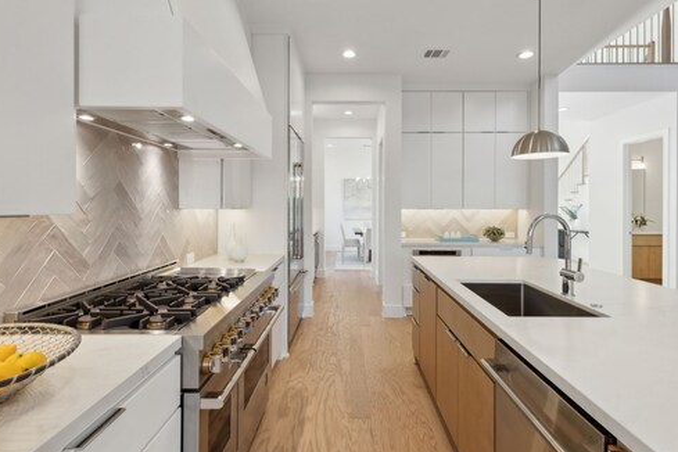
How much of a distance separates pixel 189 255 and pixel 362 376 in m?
1.63

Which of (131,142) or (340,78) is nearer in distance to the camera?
(131,142)

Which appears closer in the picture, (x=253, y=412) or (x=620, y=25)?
(x=253, y=412)

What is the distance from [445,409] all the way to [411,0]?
2.93 metres

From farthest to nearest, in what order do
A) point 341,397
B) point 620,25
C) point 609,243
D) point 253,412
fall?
point 609,243 > point 620,25 > point 341,397 > point 253,412

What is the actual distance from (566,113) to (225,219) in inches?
234

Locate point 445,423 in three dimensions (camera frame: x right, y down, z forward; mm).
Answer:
(599, 1101, 2360)

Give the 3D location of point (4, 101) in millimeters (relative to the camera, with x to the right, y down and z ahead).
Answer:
(-841, -314, 1048)

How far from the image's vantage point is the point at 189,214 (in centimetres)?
310

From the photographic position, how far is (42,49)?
1.18 metres

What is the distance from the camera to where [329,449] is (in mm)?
2363

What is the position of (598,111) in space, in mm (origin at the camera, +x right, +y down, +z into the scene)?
(4292, -1899, 6680)

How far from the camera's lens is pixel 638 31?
6.30 m

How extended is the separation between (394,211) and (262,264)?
2433 millimetres

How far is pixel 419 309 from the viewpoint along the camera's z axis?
324 cm

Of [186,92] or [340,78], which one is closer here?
[186,92]

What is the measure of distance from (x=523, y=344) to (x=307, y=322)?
3.73 m

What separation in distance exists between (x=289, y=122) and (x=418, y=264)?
1741mm

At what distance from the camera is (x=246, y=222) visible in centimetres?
374

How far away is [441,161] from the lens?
553 centimetres

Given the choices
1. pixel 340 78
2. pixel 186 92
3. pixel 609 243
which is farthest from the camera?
pixel 609 243

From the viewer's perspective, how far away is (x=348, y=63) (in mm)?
4655

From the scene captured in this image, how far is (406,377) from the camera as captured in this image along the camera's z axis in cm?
330
